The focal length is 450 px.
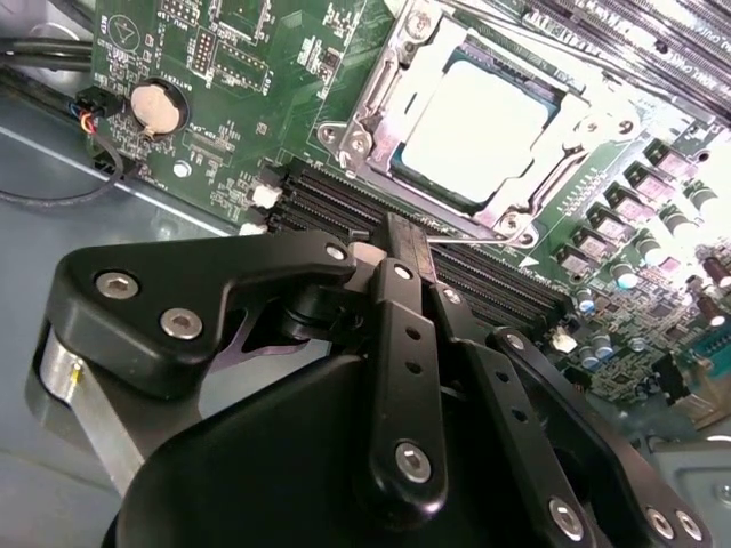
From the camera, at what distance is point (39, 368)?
79mm

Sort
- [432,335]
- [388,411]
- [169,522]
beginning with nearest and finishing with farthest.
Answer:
[169,522] → [388,411] → [432,335]

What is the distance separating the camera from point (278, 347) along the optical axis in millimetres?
111

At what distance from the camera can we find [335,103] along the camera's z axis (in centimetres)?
17.3

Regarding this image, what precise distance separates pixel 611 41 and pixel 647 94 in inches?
0.92

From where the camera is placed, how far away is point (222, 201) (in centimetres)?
20.8

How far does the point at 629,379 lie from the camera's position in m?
0.24

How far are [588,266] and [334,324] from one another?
0.450ft

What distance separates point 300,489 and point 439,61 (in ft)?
0.46

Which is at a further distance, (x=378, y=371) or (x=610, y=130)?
(x=610, y=130)

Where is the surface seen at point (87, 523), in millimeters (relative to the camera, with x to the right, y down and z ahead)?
(-72, 66, 116)

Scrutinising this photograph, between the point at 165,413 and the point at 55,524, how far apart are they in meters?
0.07

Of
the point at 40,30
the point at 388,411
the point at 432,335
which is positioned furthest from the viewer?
the point at 40,30

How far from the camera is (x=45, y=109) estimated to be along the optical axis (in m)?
0.21

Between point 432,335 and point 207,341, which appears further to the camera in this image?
point 432,335

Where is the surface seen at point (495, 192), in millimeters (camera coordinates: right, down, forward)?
(52, -31, 178)

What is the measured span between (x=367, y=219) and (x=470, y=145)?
56mm

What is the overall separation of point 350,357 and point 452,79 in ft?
0.36

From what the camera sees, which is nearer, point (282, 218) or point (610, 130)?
point (610, 130)

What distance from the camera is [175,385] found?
0.236 feet

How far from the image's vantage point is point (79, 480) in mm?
121

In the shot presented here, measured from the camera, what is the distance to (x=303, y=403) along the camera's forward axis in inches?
2.96

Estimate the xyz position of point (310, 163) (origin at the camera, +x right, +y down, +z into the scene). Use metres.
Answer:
(-0.023, -0.045, 0.190)
